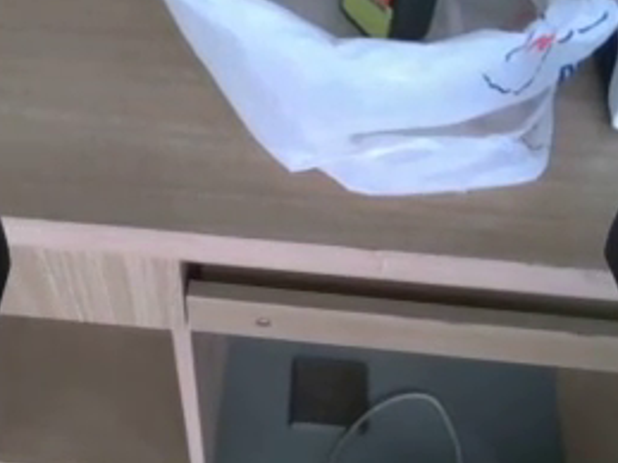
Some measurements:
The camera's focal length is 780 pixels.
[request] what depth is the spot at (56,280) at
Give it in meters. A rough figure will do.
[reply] 0.51 meters
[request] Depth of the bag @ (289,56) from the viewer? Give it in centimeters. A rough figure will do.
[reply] 38 centimeters
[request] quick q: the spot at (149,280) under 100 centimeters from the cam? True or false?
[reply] true
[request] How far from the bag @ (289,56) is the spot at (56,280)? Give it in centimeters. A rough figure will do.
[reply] 24 centimeters
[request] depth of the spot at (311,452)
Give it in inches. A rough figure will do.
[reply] 43 inches
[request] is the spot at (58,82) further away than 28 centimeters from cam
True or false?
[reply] true
